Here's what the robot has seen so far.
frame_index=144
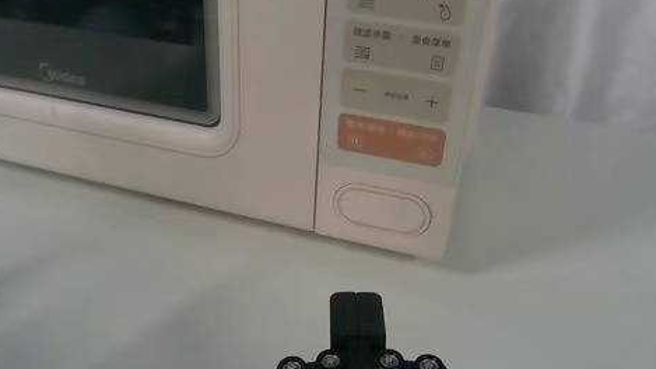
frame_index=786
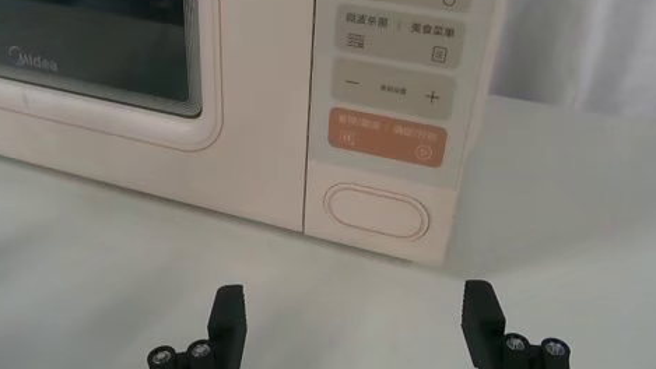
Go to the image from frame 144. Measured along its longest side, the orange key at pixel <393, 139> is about 6 cm.
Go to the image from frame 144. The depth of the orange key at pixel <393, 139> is 30 cm.
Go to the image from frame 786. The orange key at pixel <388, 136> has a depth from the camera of 28 cm.
